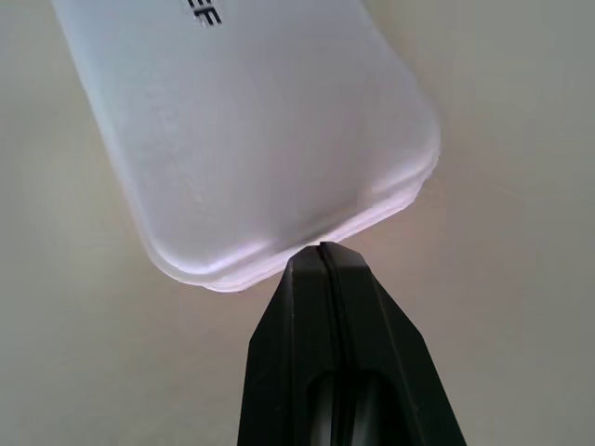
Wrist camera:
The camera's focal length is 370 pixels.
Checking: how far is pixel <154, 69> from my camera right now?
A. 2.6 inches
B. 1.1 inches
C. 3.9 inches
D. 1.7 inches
C. 3.9 inches
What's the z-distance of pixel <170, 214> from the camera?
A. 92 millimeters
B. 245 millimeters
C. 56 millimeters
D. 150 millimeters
A. 92 millimeters
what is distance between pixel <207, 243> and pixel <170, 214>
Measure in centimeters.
1.2 centimeters
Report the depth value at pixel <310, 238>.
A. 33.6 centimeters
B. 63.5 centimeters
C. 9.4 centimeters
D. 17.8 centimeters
C. 9.4 centimeters
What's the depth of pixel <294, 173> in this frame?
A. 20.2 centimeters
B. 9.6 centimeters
B. 9.6 centimeters
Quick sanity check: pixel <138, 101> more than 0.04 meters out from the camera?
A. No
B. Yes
B. Yes
